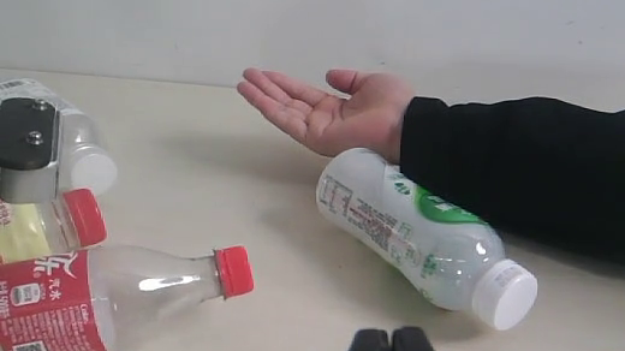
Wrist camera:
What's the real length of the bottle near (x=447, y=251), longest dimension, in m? 0.173m.
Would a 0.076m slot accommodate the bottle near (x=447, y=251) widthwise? Yes.
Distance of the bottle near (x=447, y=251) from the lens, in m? 0.356m.
